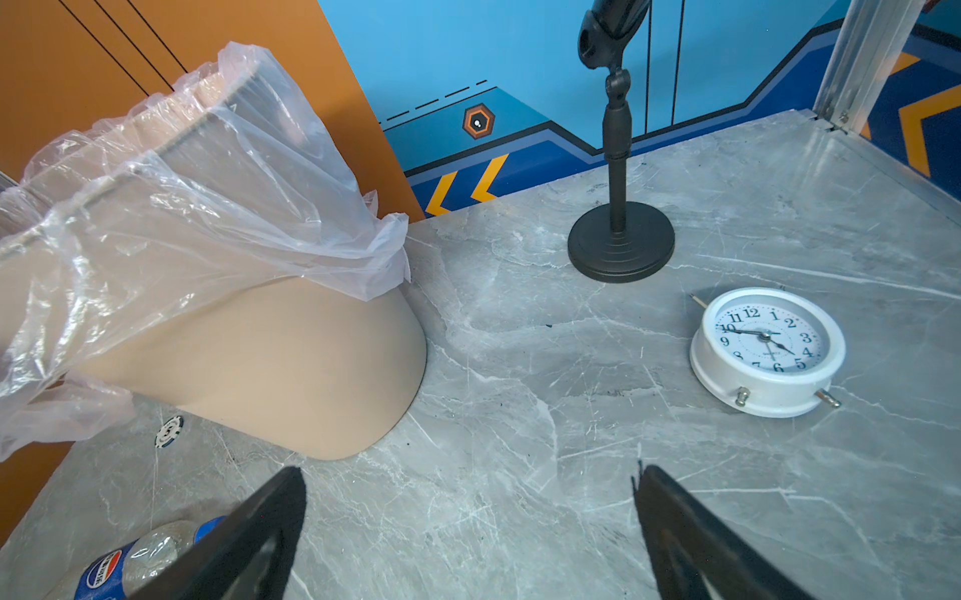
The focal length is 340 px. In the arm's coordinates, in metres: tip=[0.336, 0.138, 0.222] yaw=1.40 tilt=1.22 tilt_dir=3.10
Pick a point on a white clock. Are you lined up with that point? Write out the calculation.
White clock: at (769, 348)
Spot straight below the gripper: (567, 560)
Error right in the image ≈ 0.174 m
Error up in the image ≈ 0.107 m
Image right, in the arm's axes = (cos(yaw), sin(yaw)) = (cos(1.40), sin(1.40)) = (0.170, 0.985)
Image up, in the arm's axes = (-sin(yaw), cos(yaw)) = (-0.985, 0.170)
Move = error right × image right + error up × image up = 0.174 × (0.170, 0.985) + 0.107 × (-0.985, 0.170) = (-0.076, 0.190) m
Goal = tip + move = (0.336, 0.138) + (-0.076, 0.190) = (0.260, 0.328) m
Distance to move = √((-0.076)² + 0.190²) = 0.205 m
Lined up (within 0.02 m)? 0.205 ≥ 0.02, so no
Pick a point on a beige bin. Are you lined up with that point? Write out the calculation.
Beige bin: at (292, 363)
Spot straight below the gripper: (567, 560)
Error right in the image ≈ -0.154 m
Error up in the image ≈ 0.101 m
Image right, in the arm's axes = (cos(yaw), sin(yaw)) = (cos(1.40), sin(1.40)) = (0.170, 0.985)
Image up, in the arm's axes = (-sin(yaw), cos(yaw)) = (-0.985, 0.170)
Move = error right × image right + error up × image up = -0.154 × (0.170, 0.985) + 0.101 × (-0.985, 0.170) = (-0.126, -0.135) m
Goal = tip + move = (0.336, 0.138) + (-0.126, -0.135) = (0.210, 0.003) m
Distance to move = √((-0.126)² + (-0.135)²) = 0.185 m
Lined up (within 0.02 m)? 0.185 ≥ 0.02, so no
